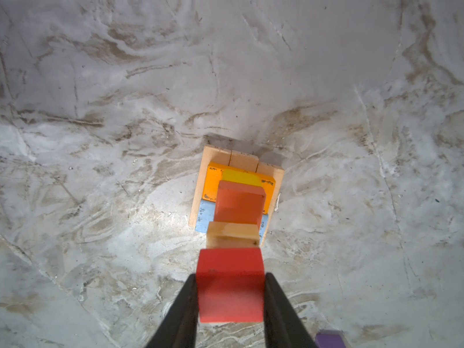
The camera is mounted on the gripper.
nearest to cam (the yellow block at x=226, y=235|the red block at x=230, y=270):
The red block.
